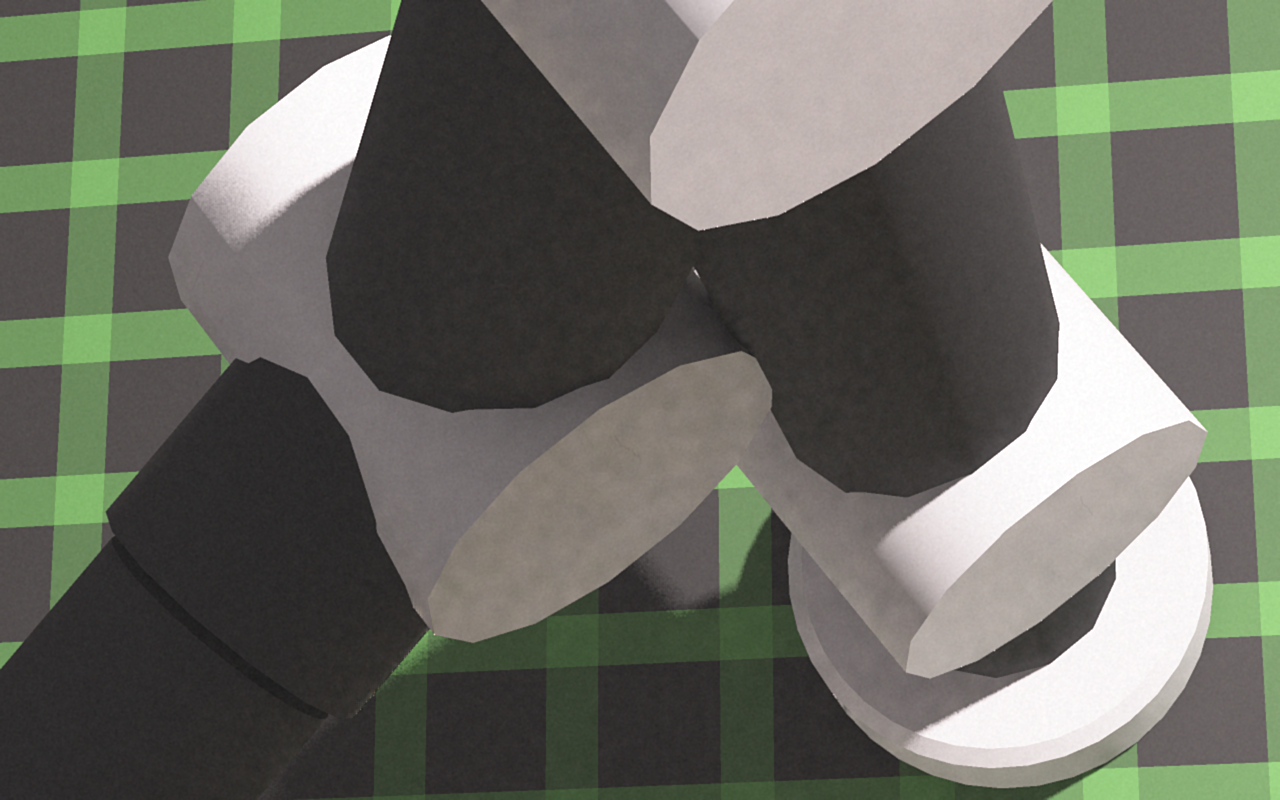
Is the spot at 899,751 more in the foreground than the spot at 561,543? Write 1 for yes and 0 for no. 0
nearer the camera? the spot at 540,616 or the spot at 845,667 spot at 540,616
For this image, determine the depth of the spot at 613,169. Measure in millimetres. 505
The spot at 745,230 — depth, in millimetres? 542
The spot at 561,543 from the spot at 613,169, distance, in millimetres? 145
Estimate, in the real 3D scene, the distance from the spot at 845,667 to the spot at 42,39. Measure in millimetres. 309
